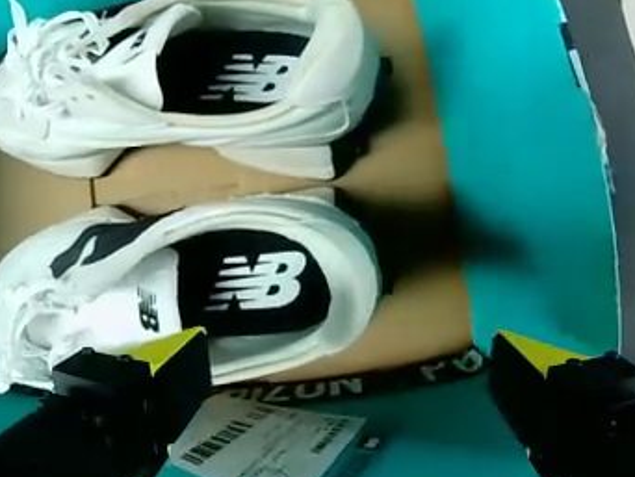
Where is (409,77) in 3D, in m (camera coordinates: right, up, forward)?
(0.061, 0.109, 0.244)

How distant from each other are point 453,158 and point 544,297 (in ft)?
0.381

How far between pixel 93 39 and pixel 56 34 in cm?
4.8

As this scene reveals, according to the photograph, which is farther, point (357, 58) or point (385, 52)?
point (385, 52)

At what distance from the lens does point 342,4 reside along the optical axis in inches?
5.38

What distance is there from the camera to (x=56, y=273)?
179 millimetres

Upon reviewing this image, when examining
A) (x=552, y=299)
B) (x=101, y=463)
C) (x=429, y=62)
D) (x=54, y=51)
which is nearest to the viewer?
(x=101, y=463)

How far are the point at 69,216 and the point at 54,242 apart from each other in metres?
0.078

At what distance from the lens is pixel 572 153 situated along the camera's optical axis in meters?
0.108

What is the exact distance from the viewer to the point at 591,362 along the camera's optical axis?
0.234ft

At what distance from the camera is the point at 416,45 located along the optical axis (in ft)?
0.795

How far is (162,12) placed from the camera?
156 millimetres

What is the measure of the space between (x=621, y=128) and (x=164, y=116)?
13.42 inches

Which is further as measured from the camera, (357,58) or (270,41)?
(270,41)

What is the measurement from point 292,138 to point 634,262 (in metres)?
0.302

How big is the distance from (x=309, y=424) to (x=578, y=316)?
0.459 feet

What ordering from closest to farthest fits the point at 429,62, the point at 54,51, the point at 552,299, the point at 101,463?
the point at 101,463 → the point at 552,299 → the point at 54,51 → the point at 429,62

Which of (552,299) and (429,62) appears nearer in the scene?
(552,299)

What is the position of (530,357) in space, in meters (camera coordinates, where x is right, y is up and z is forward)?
(0.051, -0.031, 0.084)

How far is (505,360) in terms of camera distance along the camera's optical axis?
9.6 centimetres

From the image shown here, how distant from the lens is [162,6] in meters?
0.156

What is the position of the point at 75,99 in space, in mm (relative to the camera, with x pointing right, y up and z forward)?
(-126, 67, 164)

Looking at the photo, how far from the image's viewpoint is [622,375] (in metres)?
0.061
